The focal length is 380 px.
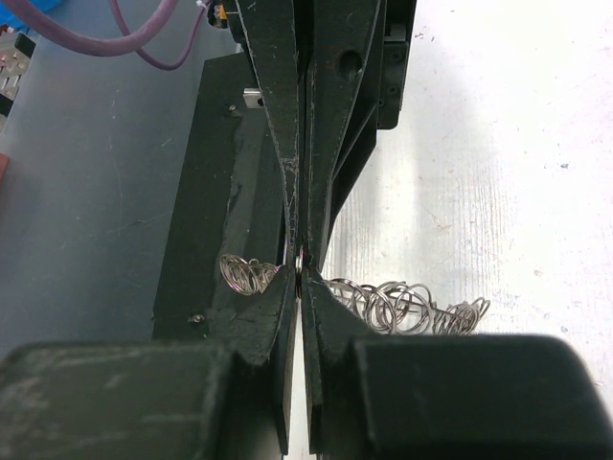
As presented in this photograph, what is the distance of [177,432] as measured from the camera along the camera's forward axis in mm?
29

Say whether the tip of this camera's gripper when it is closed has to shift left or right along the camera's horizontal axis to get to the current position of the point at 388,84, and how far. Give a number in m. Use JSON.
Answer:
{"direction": "right", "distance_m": 0.039}

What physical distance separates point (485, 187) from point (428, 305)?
113mm

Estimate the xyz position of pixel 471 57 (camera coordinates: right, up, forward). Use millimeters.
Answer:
(164, 169, 367)

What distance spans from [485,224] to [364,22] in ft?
0.79

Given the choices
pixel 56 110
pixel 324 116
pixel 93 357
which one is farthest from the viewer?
pixel 56 110

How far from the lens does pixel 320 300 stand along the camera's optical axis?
0.10 m

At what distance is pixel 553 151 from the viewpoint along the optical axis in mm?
312

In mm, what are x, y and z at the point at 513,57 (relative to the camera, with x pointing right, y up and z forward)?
(198, 161, 352)

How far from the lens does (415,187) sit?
13.45 inches

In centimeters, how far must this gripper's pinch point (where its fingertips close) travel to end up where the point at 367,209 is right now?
21.3

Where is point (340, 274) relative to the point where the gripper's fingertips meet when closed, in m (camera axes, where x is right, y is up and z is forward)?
(0.035, -0.022, 0.188)

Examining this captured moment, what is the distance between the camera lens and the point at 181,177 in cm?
43.6

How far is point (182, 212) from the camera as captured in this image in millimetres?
419

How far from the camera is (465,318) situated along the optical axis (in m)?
0.29

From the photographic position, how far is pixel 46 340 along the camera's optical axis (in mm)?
423

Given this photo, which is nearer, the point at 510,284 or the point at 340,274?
the point at 510,284

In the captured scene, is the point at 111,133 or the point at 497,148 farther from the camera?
the point at 111,133

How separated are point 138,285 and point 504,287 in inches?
13.95

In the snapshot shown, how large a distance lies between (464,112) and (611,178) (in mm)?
129

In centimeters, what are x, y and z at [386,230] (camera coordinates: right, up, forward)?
(7.3, -0.2, 33.7)

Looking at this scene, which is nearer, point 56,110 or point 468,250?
point 468,250

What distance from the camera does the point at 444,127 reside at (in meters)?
0.35

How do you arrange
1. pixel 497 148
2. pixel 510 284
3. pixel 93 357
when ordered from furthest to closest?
pixel 497 148 → pixel 510 284 → pixel 93 357

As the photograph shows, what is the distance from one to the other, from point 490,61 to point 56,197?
544mm

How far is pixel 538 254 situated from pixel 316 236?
0.23 metres

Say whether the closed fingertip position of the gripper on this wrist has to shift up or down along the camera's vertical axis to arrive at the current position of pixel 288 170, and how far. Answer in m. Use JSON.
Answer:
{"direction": "up", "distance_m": 0.041}
